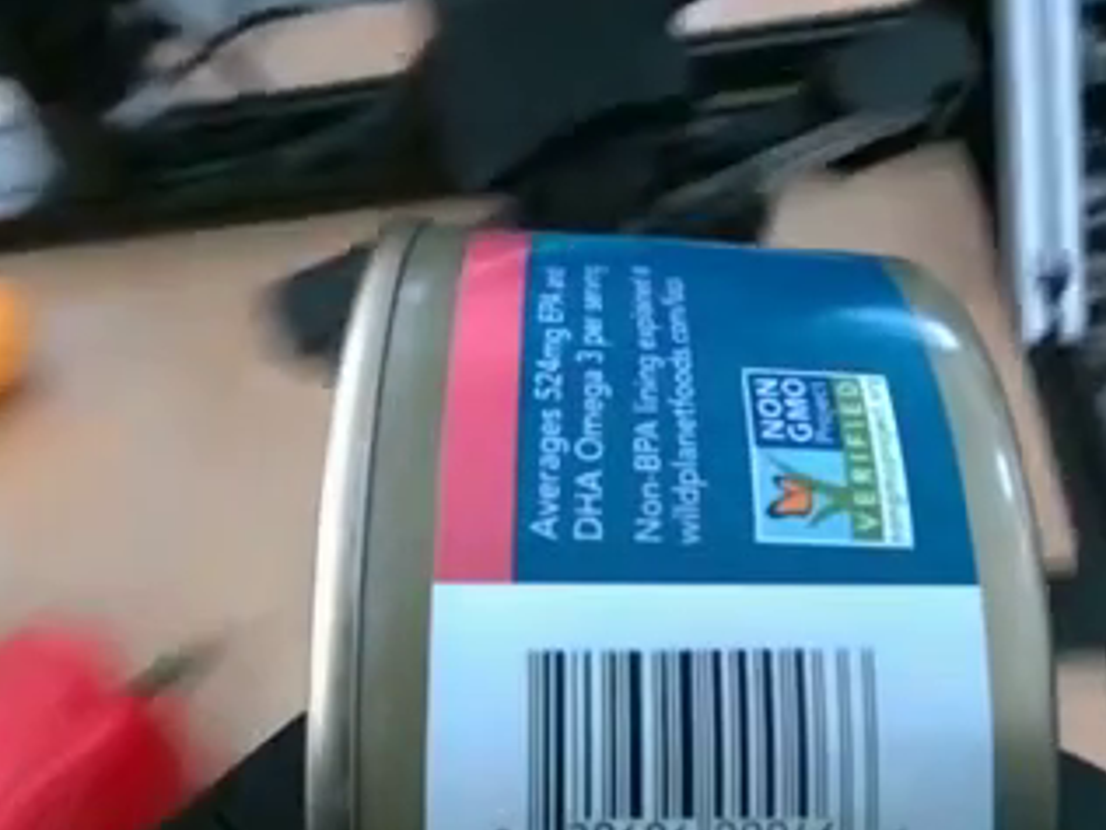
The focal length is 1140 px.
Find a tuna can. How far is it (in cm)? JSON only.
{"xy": [684, 677], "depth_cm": 7.0}
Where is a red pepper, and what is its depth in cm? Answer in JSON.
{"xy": [22, 779], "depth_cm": 26.0}
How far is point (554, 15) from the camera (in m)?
0.236
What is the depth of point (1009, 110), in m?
0.370
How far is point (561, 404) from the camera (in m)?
0.077
